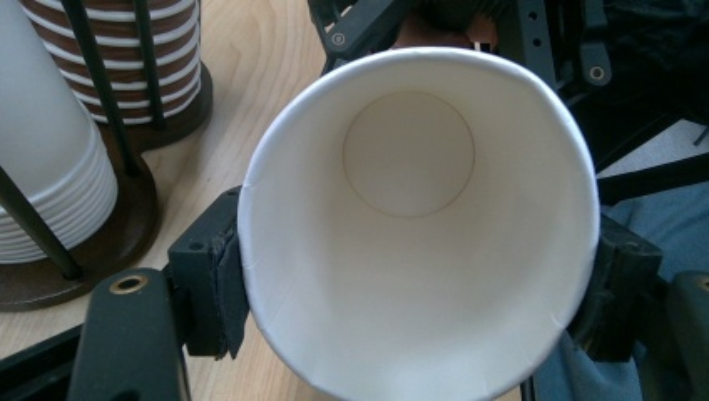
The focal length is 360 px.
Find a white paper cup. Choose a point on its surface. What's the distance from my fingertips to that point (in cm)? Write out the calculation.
Where the fingertips would meet: at (386, 206), depth ≈ 11.2 cm
White paper cup: at (420, 204), depth ≈ 12.3 cm
Ahead = object depth - fingertip depth = 12.3 - 11.2 = 1.1 cm
Right of the fingertips ≈ 1.2 cm
Down from the fingertips ≈ -0.1 cm
Straight-line distance = sqrt(ahead^2 + right^2 + down^2) = sqrt(1.1^2 + 1.2^2 + (-0.1)^2) = 1.6 cm
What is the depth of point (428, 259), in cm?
10.3
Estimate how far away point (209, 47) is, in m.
0.304
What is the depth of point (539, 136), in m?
0.070
